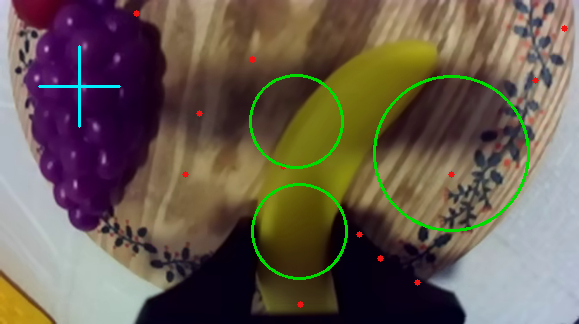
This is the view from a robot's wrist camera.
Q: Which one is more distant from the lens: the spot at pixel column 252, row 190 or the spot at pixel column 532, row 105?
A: The spot at pixel column 252, row 190
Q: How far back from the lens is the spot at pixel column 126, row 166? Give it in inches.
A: 6.0 inches
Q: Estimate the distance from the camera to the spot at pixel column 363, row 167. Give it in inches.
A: 6.1 inches
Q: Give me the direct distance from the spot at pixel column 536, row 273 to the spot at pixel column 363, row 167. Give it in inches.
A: 5.3 inches
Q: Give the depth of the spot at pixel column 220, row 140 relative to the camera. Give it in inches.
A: 6.7 inches
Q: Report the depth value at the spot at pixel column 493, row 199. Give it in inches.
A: 5.5 inches
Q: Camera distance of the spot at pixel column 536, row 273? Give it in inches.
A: 6.1 inches
